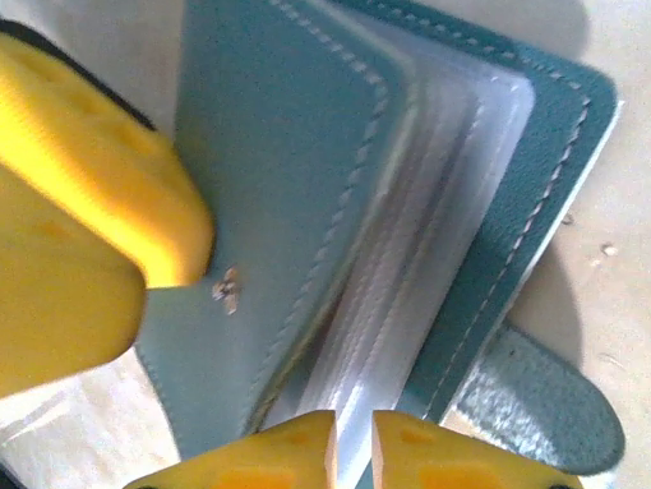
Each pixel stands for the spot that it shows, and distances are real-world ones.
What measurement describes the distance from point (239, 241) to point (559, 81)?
0.199 ft

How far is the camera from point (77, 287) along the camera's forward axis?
69 millimetres

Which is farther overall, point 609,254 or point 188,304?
point 188,304

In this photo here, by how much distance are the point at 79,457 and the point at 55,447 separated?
0.092ft

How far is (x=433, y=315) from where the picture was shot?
3.47 inches

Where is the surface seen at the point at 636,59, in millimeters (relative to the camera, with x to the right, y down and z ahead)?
(42, -25, 64)

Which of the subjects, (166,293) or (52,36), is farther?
(52,36)

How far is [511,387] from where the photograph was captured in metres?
0.087

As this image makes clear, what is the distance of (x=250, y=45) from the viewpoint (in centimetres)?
8.7

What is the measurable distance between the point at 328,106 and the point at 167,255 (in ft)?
0.161

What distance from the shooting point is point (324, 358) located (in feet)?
0.292

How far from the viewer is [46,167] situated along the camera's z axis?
0.099 metres

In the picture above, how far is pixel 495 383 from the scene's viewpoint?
0.088 metres

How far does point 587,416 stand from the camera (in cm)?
7.9

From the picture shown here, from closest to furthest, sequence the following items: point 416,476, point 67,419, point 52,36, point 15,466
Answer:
1. point 416,476
2. point 52,36
3. point 67,419
4. point 15,466

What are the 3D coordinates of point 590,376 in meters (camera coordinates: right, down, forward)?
(0.042, 0.021, 0.078)

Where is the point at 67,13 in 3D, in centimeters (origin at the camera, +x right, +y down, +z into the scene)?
(-7.8, -7.0, 15.5)

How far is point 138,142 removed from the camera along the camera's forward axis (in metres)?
0.111

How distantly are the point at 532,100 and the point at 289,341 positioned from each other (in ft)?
0.180

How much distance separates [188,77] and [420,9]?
5.1 cm

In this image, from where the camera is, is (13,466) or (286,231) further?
(13,466)

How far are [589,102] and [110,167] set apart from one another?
0.085 metres

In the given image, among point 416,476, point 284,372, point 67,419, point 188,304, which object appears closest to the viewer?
point 416,476
